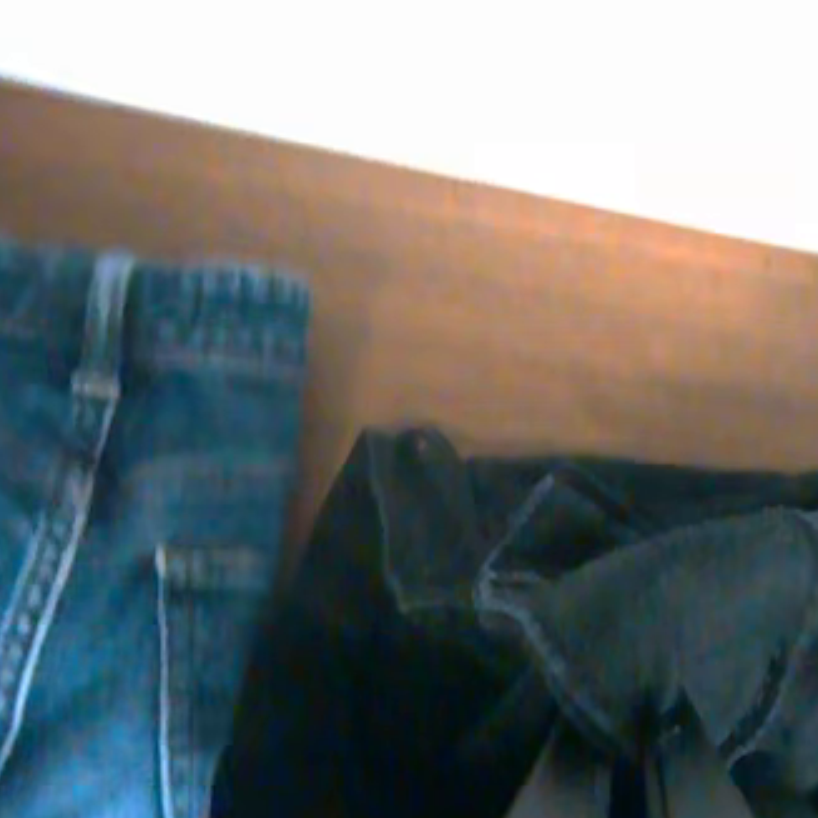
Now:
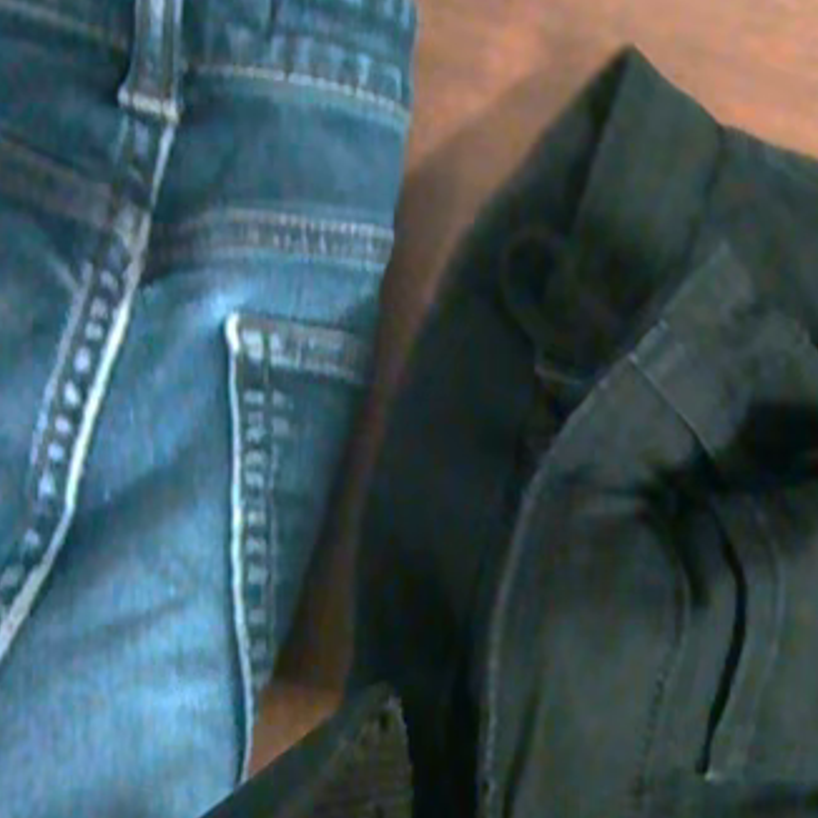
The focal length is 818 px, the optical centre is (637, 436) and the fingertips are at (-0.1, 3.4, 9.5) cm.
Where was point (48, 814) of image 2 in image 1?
out of view
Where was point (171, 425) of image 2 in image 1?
[108, 643]
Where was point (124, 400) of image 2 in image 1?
[68, 625]
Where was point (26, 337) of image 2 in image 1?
out of view
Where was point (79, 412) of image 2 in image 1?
[29, 640]
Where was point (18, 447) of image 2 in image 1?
out of view
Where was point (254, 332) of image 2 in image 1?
[179, 559]
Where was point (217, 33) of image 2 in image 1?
[149, 330]
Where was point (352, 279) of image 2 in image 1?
[260, 508]
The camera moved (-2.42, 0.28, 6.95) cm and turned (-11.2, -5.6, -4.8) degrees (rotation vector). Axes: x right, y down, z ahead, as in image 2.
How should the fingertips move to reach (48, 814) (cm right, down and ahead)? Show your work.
In image 1: out of view, so can't triangulate
Estimated depth ~ 17.3 cm
Right of the camera ~ -12.6 cm
Down from the camera ~ 8.1 cm
Offset = (right, down, depth) - fingertips = (-12.6, 8.1, 17.3) - (-0.1, 3.4, 9.5) = (-12.5, 4.7, 7.8) cm
Between the fingers? no
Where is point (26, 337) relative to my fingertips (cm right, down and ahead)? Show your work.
In image 1: out of view, so can't triangulate
Estimated depth ~ 19.9 cm
Right of the camera ~ -15.1 cm
Down from the camera ~ -2.5 cm
Offset = (right, down, depth) - fingertips = (-15.1, -2.5, 19.9) - (-0.1, 3.4, 9.5) = (-15.0, -5.9, 10.4) cm
Between the fingers? no
